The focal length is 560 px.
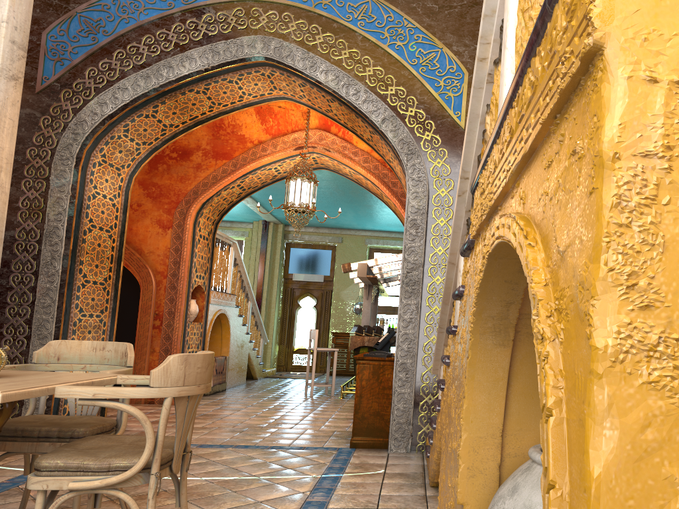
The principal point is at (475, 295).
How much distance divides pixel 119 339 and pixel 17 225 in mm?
4286

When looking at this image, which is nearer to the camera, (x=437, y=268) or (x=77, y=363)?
(x=77, y=363)

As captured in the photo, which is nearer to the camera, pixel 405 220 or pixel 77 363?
pixel 77 363

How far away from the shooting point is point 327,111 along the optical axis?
735cm

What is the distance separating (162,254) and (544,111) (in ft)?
32.1

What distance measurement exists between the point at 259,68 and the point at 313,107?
942mm

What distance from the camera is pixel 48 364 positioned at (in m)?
3.86

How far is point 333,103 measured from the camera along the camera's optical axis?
6.94 m

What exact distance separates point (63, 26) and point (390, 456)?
6026mm

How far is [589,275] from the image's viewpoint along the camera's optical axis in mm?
785

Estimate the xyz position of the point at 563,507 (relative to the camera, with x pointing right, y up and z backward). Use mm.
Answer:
(132, -305, -811)

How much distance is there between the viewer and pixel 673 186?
2.54 ft

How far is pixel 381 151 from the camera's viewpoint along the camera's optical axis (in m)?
7.38

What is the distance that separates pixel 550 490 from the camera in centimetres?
82

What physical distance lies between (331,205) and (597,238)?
46.3 feet

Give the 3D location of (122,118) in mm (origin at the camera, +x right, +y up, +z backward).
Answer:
(-4028, 1990, -6383)

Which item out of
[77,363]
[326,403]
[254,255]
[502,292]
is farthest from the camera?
[254,255]

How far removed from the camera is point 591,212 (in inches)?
31.7

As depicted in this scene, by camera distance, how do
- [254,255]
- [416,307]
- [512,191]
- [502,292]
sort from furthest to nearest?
1. [254,255]
2. [416,307]
3. [502,292]
4. [512,191]

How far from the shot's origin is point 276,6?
6559mm

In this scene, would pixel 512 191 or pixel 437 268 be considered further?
pixel 437 268

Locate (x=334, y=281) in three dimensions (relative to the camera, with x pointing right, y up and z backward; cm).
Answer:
(-432, 42, -1724)

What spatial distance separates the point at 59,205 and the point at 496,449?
6187mm
